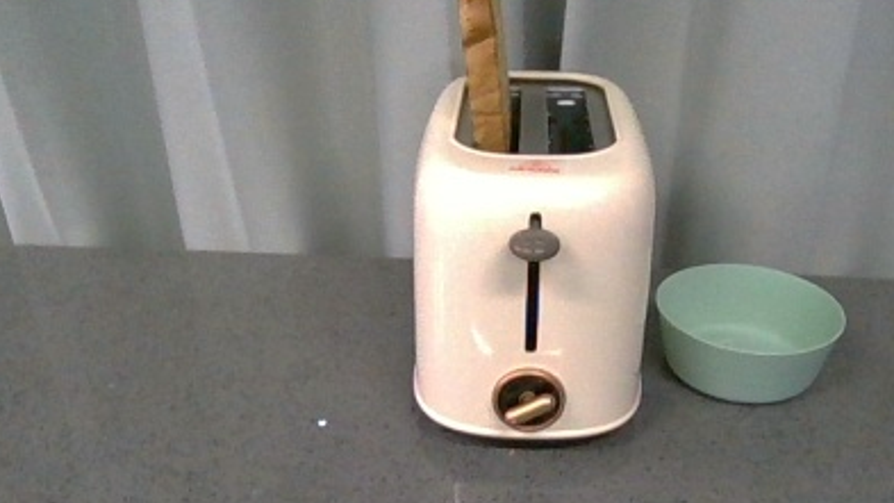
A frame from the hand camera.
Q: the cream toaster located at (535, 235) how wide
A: Approximately 4.8 in.
